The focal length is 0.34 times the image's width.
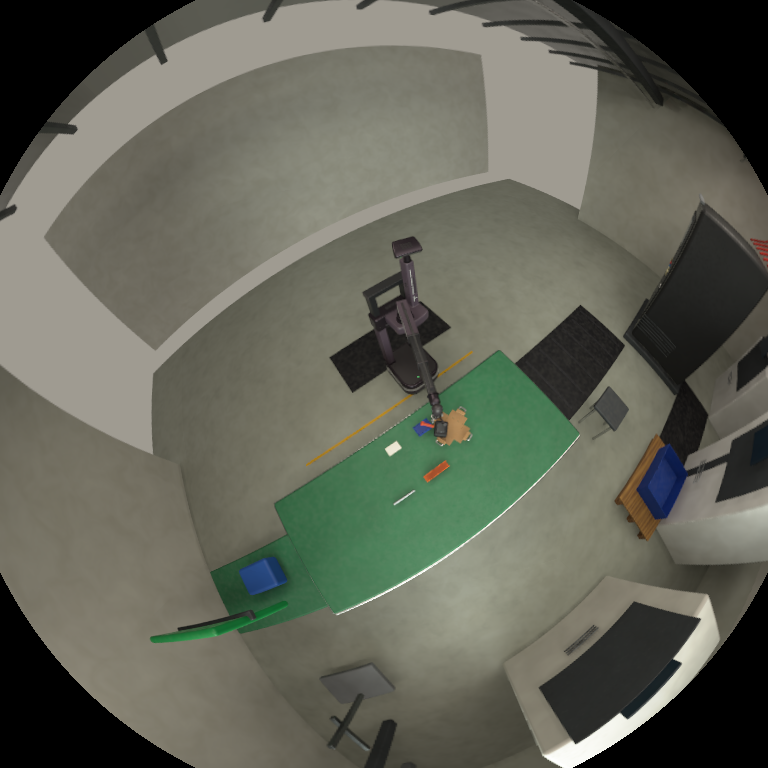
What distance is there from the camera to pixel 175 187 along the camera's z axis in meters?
2.852

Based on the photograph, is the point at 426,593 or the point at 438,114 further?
the point at 438,114

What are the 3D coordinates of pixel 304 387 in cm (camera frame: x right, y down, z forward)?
(-108.2, 4.8, 339.8)

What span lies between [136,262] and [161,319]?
1.687 meters

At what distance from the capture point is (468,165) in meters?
5.964

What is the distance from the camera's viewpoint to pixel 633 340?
2.592m

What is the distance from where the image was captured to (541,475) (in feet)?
5.217

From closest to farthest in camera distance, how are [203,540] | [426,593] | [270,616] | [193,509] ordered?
[270,616]
[426,593]
[203,540]
[193,509]

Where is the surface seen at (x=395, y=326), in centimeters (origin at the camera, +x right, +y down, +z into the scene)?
(10.0, -50.1, 220.8)

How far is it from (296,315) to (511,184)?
7.695m

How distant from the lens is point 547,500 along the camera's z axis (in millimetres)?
2153

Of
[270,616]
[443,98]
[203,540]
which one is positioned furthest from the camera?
[443,98]

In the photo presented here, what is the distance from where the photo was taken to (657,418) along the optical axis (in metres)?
2.108

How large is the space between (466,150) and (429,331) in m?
7.239

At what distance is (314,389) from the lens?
10.992ft

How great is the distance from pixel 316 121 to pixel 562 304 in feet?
20.254

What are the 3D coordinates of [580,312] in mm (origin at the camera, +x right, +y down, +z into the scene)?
(3069, -1117, 3102)

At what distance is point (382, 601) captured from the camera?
6.528 ft

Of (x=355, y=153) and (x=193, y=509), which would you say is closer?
(x=193, y=509)

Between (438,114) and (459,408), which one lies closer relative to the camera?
(459,408)

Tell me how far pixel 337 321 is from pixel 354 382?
1.177 m

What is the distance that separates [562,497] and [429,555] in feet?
5.640

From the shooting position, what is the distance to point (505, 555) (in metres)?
1.995
